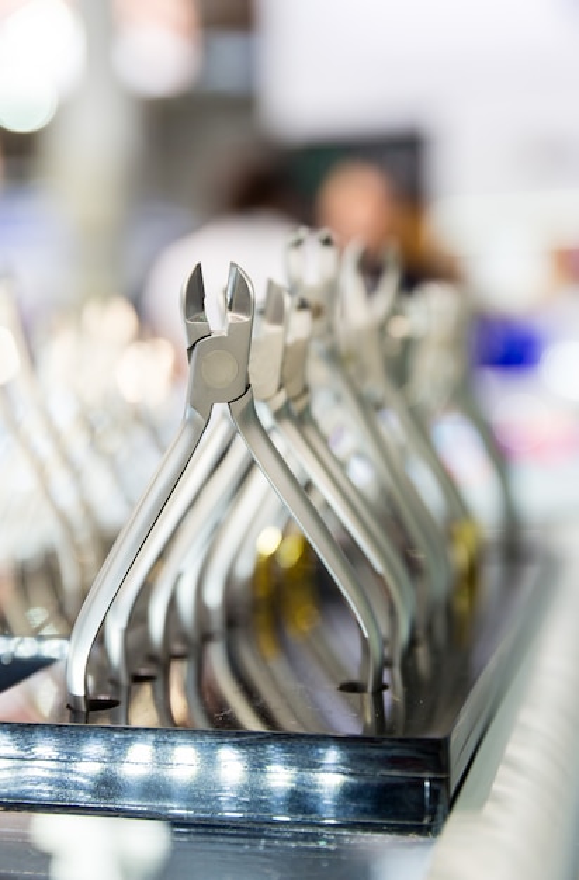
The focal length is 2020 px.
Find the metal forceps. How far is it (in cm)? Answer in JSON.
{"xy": [201, 399], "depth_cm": 53.9}
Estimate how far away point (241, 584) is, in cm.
65.0
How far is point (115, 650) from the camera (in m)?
0.56
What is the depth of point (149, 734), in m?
0.53
